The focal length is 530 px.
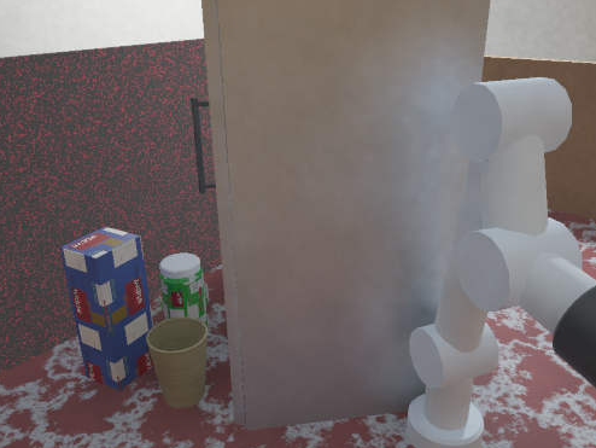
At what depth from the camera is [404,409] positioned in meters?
0.709

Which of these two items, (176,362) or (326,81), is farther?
(176,362)

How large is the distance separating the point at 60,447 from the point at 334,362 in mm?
353

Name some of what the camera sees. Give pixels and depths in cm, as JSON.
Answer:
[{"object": "box", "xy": [110, 304], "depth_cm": 70.3}, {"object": "cup", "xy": [180, 365], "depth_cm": 68.3}, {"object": "jar", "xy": [182, 288], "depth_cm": 81.0}]

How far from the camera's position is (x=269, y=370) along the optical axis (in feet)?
2.138

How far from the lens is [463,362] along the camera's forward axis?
58.4cm

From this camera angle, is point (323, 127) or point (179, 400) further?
point (179, 400)

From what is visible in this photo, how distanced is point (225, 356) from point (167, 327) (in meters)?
0.123

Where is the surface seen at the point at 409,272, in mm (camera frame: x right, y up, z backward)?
(130, -56, -626)

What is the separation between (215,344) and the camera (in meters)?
0.849

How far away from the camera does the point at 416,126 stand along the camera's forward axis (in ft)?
1.824

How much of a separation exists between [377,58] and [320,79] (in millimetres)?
59

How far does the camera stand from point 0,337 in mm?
1145

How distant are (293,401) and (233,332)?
0.411 feet

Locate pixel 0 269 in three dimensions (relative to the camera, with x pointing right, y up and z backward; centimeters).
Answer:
(-61.6, -9.5, -110.8)

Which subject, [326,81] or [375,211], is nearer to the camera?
[326,81]

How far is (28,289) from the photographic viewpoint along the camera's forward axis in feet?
3.823

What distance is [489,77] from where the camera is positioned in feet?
4.359
